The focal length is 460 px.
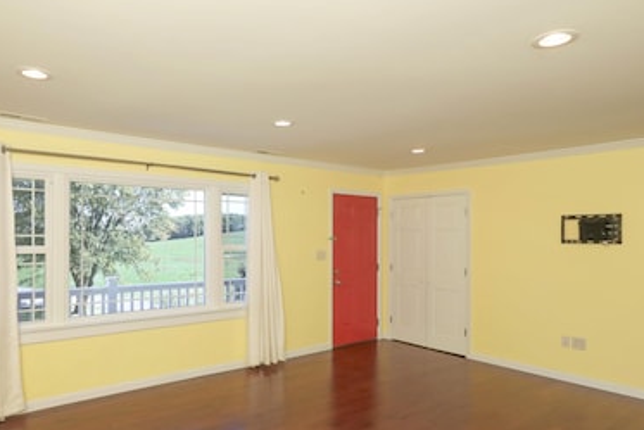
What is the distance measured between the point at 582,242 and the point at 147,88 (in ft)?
14.5

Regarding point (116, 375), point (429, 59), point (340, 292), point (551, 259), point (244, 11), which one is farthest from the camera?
point (340, 292)

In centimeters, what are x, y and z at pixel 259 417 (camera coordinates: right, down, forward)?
(-53, 167, 371)

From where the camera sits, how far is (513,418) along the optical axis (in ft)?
12.8

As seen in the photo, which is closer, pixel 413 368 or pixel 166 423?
pixel 166 423

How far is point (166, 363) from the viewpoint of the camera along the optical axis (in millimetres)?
4474

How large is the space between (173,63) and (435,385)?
3.87 metres

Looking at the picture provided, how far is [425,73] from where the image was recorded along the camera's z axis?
2723mm

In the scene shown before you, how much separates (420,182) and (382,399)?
10.4 ft

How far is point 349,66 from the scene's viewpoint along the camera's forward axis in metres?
2.58

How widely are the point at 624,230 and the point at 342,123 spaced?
2967mm

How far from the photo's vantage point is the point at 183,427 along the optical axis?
11.3 ft

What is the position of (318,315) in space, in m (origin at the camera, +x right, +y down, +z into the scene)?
(-0.07, 1.31, 5.97)

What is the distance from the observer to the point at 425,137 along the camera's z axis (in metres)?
4.47

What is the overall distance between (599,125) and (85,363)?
190 inches

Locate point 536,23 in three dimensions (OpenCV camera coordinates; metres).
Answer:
(0.89, -0.81, 2.14)

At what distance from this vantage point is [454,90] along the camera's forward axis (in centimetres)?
307

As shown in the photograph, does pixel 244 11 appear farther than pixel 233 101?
No

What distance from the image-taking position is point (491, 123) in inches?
156

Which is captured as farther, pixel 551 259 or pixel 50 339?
pixel 551 259

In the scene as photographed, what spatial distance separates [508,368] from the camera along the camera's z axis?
540cm

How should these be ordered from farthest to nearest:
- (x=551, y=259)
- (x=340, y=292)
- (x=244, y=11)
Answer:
(x=340, y=292) → (x=551, y=259) → (x=244, y=11)

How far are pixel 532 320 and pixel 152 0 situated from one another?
5.00 metres
